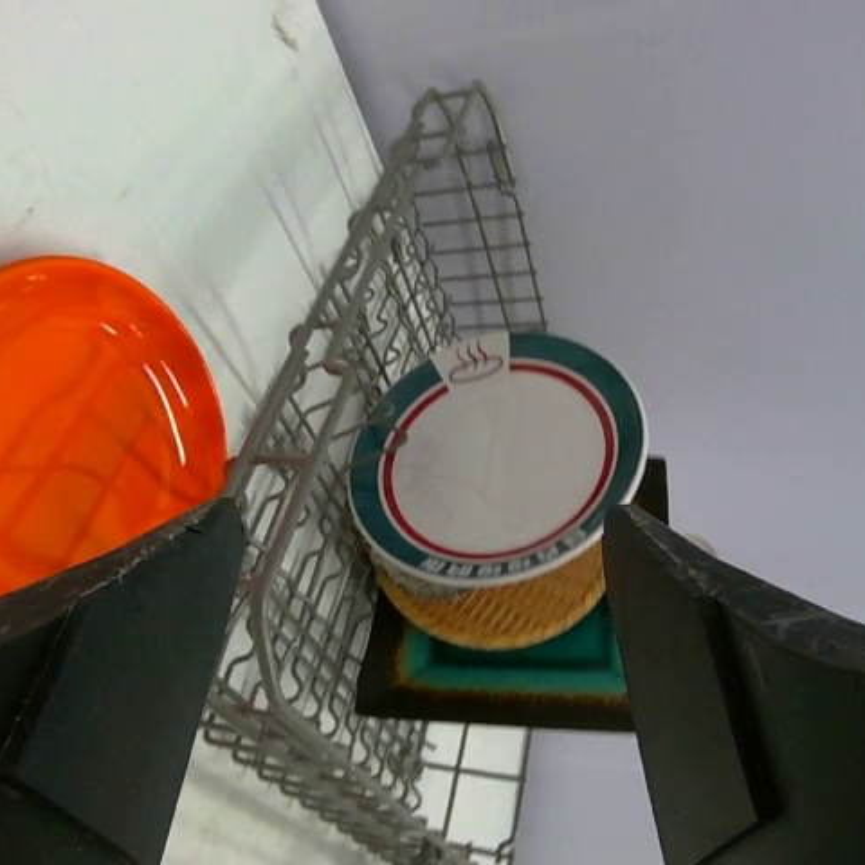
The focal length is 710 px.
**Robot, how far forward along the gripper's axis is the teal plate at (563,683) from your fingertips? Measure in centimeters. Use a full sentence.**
Ignoring sideways offset, the teal plate at (563,683) is ahead of the fingertips along the tool axis by 8.2 centimeters.

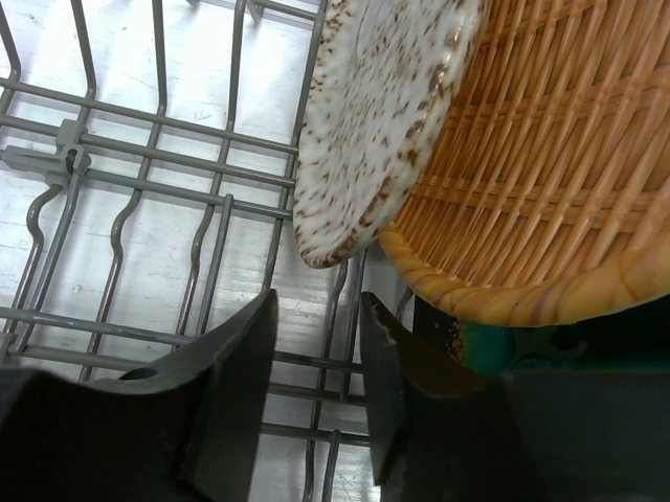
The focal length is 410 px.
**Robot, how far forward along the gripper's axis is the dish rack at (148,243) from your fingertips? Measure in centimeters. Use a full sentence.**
Ignoring sideways offset, the dish rack at (148,243) is ahead of the fingertips along the tool axis by 2.6 centimeters.

